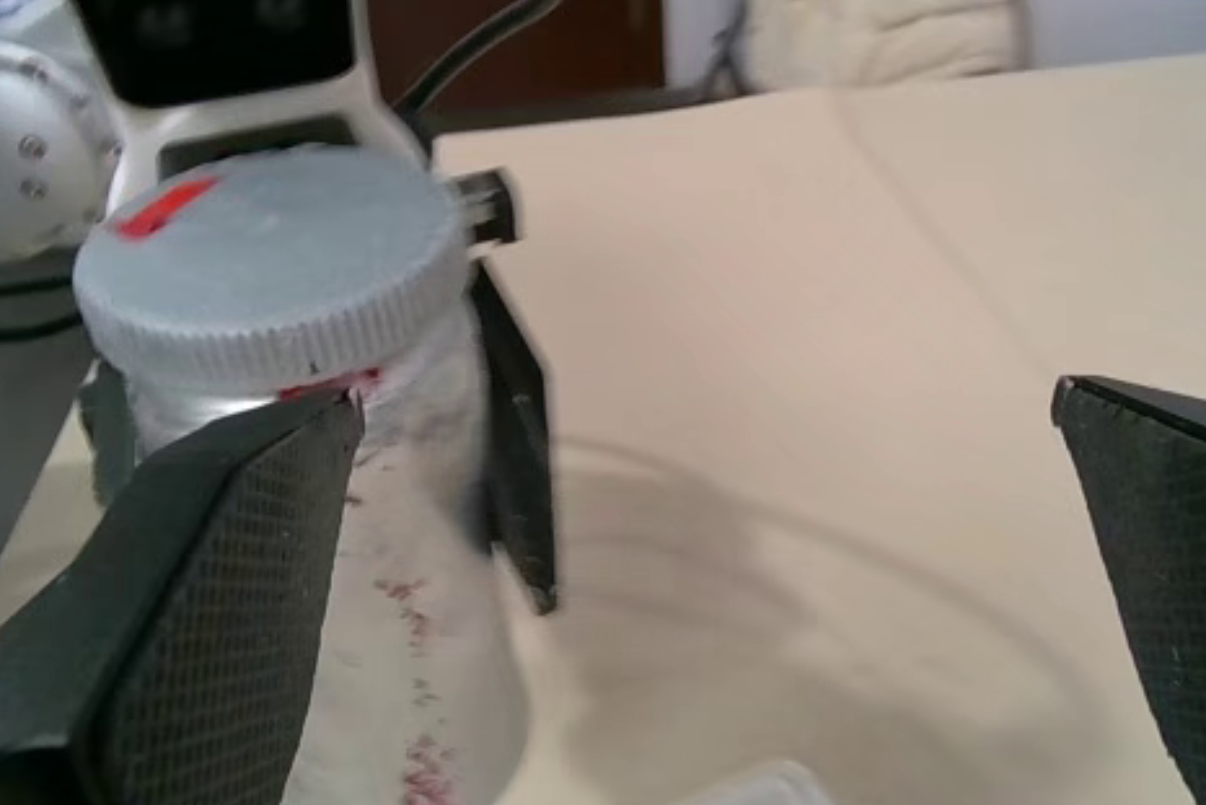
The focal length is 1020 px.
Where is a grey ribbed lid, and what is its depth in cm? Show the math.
Pixel: (275, 270)
Edges: (83, 314), (464, 226)
Size in pixels = sqrt((464 - 83)**2 + (314 - 226)**2) = 391 px
Actual size ~ 5.1 cm
Distance = focal length * actual size / size in pixels = 1020 * 5.1 / 391 = 13.3 cm
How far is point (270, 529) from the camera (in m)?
0.078
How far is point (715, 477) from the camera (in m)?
0.376
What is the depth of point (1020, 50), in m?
1.025
